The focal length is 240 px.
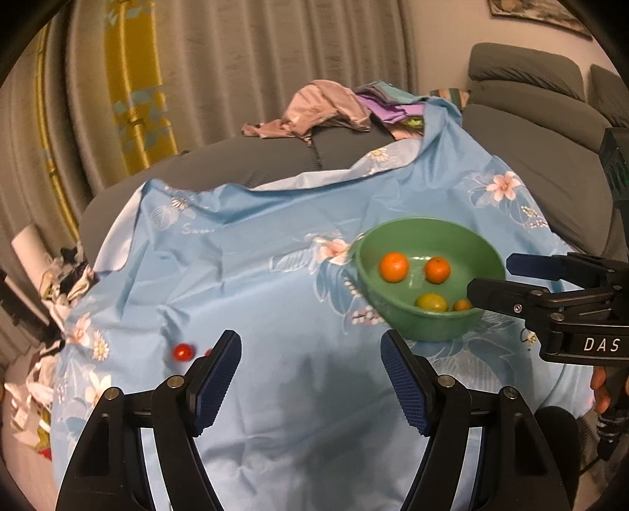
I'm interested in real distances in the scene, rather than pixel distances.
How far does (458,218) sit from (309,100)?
0.54 metres

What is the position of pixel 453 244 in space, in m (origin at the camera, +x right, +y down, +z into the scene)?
(0.226, -0.041, 0.345)

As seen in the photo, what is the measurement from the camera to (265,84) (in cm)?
82.1

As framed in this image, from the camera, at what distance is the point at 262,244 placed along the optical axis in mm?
487

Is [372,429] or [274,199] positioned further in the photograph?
[274,199]

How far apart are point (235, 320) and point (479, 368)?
340 mm

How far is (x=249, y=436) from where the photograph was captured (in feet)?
0.68

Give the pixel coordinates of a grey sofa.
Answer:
[531, 130]

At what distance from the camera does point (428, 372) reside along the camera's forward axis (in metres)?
0.08

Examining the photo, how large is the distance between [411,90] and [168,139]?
1.36m

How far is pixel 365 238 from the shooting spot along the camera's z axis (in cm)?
33.3

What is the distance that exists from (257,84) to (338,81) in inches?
16.18

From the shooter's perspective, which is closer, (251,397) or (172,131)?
(251,397)

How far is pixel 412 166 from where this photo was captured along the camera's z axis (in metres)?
0.63

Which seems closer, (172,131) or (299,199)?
(299,199)

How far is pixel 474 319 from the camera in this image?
0.709ft

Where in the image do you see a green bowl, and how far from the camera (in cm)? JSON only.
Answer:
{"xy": [484, 252], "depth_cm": 29.3}

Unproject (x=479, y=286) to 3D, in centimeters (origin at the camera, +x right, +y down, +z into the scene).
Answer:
(9.6, 1.0, 11.7)

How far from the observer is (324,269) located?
14.52 inches
